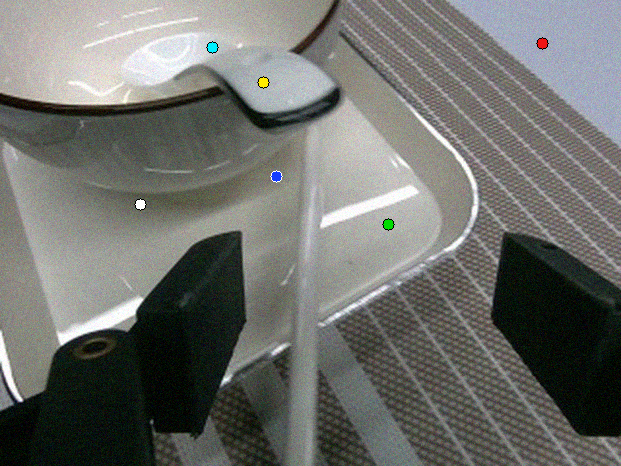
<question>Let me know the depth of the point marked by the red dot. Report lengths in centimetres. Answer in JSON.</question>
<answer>{"estimate_cm": 21.5}</answer>
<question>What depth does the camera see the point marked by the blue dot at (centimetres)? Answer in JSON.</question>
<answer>{"estimate_cm": 16.4}</answer>
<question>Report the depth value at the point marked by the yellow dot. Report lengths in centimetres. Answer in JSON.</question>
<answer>{"estimate_cm": 7.6}</answer>
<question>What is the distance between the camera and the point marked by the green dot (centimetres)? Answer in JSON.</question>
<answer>{"estimate_cm": 15.4}</answer>
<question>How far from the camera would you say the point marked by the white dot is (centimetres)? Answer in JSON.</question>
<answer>{"estimate_cm": 15.6}</answer>
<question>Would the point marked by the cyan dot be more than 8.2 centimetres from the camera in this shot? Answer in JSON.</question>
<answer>{"estimate": true}</answer>
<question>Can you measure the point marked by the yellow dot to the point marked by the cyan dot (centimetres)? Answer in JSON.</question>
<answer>{"estimate_cm": 10.6}</answer>
